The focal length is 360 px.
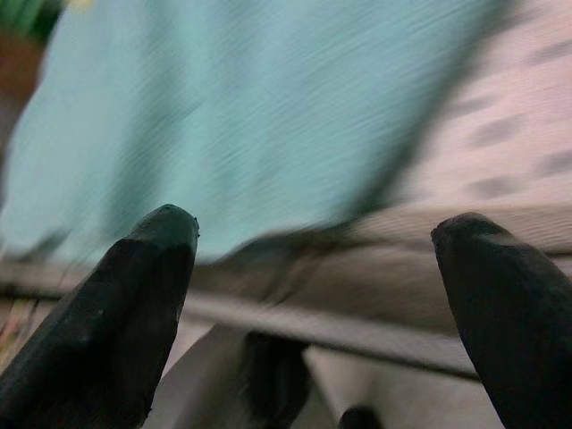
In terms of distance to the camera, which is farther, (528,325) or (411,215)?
(411,215)

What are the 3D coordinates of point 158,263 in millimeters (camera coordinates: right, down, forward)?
(-25, 10, 70)

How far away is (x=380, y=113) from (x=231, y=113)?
0.235 ft

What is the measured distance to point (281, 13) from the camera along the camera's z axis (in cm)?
14.9

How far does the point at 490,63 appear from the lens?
0.353 feet

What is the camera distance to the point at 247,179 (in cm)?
14.3

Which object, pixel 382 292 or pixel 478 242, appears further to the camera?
pixel 382 292

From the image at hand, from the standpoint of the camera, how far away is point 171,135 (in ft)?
0.60

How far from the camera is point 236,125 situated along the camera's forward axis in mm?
154

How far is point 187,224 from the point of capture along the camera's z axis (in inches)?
3.68

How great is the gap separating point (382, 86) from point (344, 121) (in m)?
0.01

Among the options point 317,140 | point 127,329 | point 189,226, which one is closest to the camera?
point 127,329

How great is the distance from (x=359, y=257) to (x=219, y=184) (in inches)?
2.63

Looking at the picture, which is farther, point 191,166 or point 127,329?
point 191,166

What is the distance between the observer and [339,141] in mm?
116

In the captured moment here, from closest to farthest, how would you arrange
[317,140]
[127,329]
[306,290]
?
[127,329] < [317,140] < [306,290]

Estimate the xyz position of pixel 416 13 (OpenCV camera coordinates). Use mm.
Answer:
(40, -61, 110)

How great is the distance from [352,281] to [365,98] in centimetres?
7.0

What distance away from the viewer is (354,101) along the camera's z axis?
116 millimetres

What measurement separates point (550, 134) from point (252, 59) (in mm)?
113

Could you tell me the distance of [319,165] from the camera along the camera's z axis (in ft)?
0.39

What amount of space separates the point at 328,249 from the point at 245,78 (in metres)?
0.08

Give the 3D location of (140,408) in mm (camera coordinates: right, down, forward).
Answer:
(-28, 38, 69)
